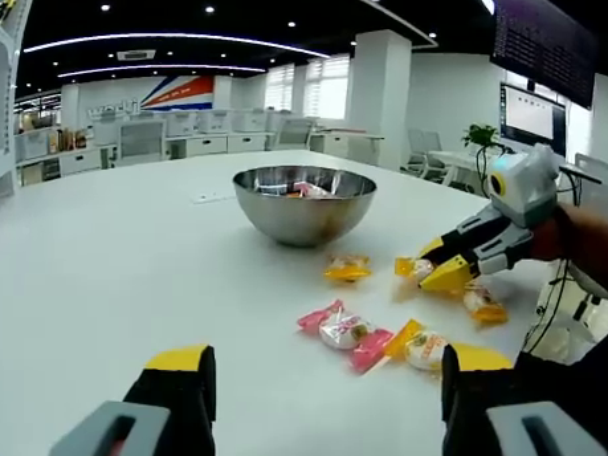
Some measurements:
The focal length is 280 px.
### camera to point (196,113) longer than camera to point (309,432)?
Yes.

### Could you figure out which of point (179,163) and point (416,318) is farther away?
I think point (179,163).

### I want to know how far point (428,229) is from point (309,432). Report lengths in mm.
Best guess: 418 mm.

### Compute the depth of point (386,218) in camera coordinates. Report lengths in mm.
The depth is 518 mm.

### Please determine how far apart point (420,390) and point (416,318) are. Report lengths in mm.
Best guess: 89 mm.

